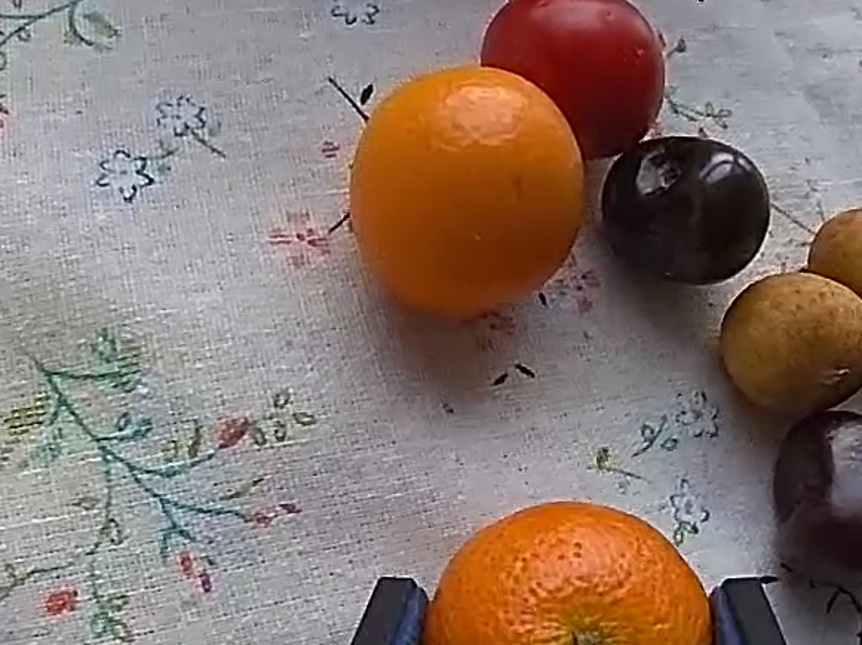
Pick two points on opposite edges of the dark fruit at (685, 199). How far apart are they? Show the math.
True span ≈ 2.4 cm
Edge pixels: (685, 137), (685, 282)
Span in pixels = 282 - 137 = 145 px
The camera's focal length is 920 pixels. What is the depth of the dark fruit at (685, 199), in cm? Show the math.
Distance from the camera = focal length · true span / span in pixels = 920 · 2.4 / 145 = 15.2 cm
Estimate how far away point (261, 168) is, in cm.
14.2
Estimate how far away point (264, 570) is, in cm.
12.5
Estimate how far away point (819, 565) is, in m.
0.151
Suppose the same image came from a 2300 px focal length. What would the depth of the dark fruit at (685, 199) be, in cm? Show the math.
Distance from the camera = focal length · true span / span in pixels = 2300 · 2.4 / 145 = 38.1 cm
